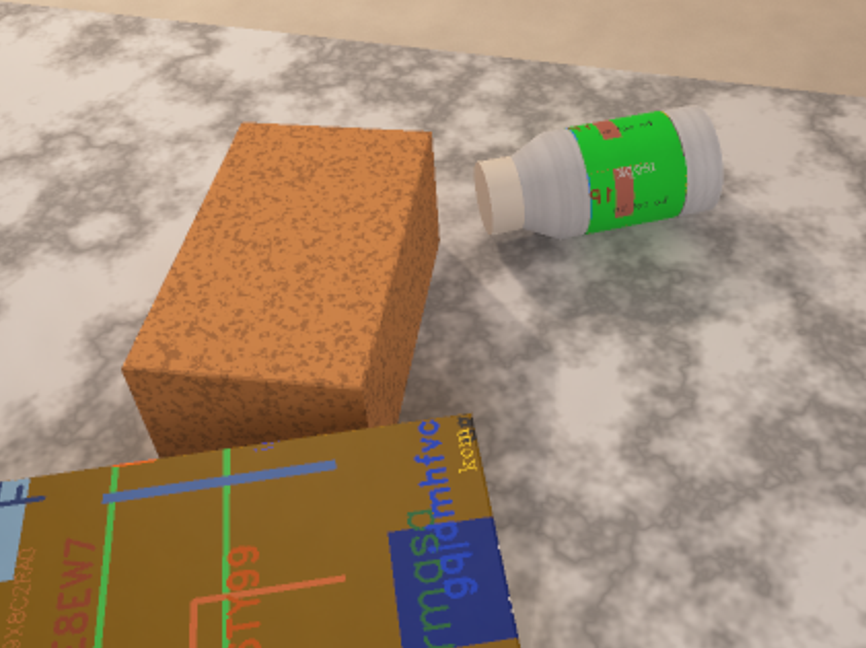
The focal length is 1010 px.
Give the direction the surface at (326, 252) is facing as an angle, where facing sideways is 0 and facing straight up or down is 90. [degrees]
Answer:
90°
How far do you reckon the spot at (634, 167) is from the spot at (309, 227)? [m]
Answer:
0.13 m
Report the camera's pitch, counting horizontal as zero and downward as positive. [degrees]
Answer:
46°
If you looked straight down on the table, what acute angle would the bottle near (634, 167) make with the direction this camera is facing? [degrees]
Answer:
81°
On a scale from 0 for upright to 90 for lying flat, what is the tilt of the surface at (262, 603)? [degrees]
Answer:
90°
